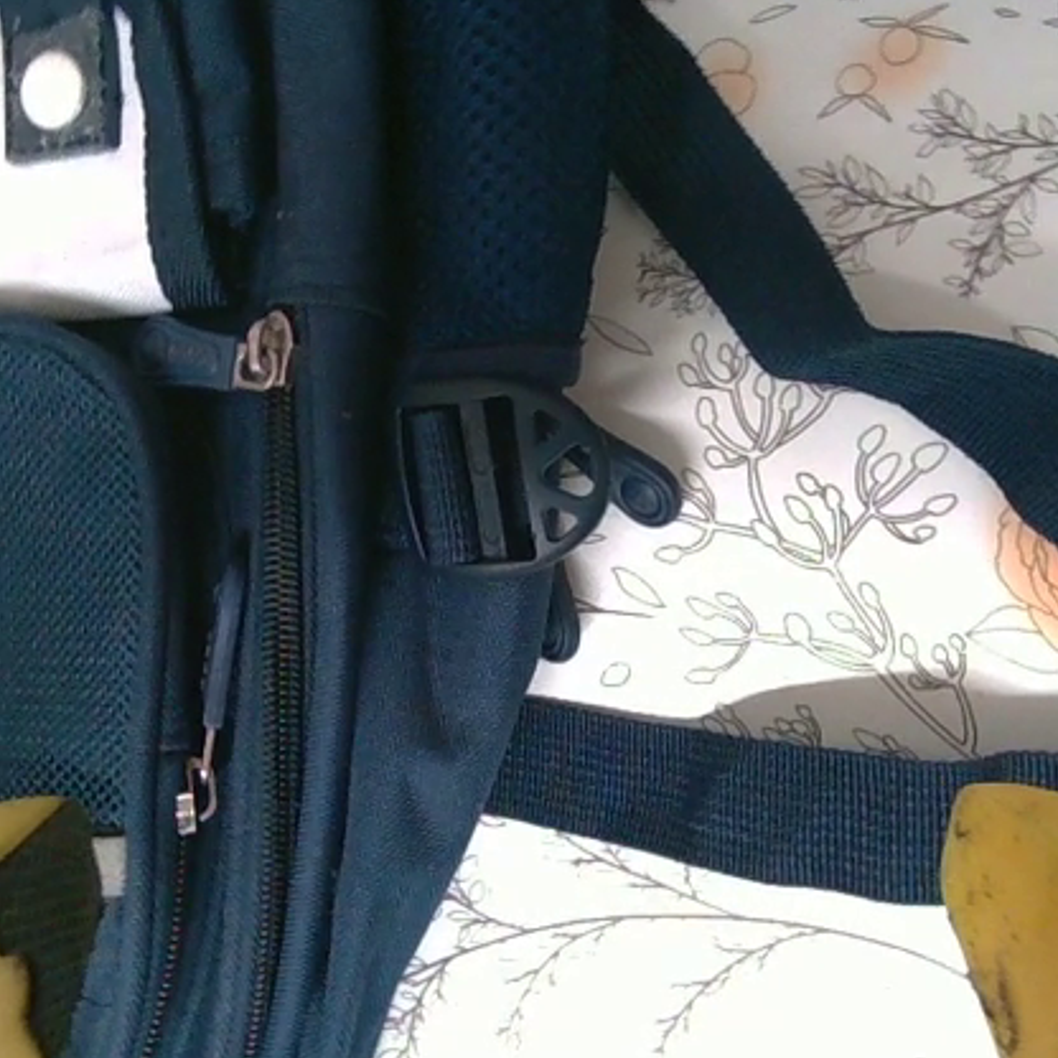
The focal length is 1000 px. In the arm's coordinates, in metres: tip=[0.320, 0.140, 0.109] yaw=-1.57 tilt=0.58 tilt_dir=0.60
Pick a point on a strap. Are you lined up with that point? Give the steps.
Strap: pixel (830, 779)
Where the gripper would land: (695, 665)
Gap right in the picture ~ 0.024 m
Gap up in the picture ~ -0.018 m
Picture right, in the arm's axes = (cos(yaw), sin(yaw)) = (cos(-1.57), sin(-1.57)) = (0.001, -1.000)
Picture up, in the arm's axes = (-sin(yaw), cos(yaw)) = (1.000, 0.001)
Move = gap right * picture right + gap up * picture up = 0.024 * (0.001, -1.000) + (-0.018) * (1.000, 0.001) = (-0.018, -0.024) m
Target = tip + move = (0.320, 0.140) + (-0.018, -0.024) = (0.302, 0.116) m
Distance to move = sqrt((-0.018)**2 + (-0.024)**2) = 0.030 m
Lined up (within 0.02 m)? 0.030 >= 0.02, so no
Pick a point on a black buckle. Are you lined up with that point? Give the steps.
Black buckle: pixel (512, 487)
Where the gripper would land: (695, 665)
Gap right in the picture ~ -0.021 m
Gap up in the picture ~ 0.033 m
Picture right, in the arm's axes = (cos(yaw), sin(yaw)) = (cos(-1.57), sin(-1.57)) = (0.001, -1.000)
Picture up, in the arm's axes = (-sin(yaw), cos(yaw)) = (1.000, 0.001)
Move = gap right * picture right + gap up * picture up = -0.021 * (0.001, -1.000) + 0.033 * (1.000, 0.001) = (0.033, 0.021) m
Target = tip + move = (0.320, 0.140) + (0.033, 0.021) = (0.353, 0.161) m
Distance to move = sqrt(0.033**2 + 0.021**2) = 0.039 m
Lined up (within 0.02 m)? 0.039 >= 0.02, so no
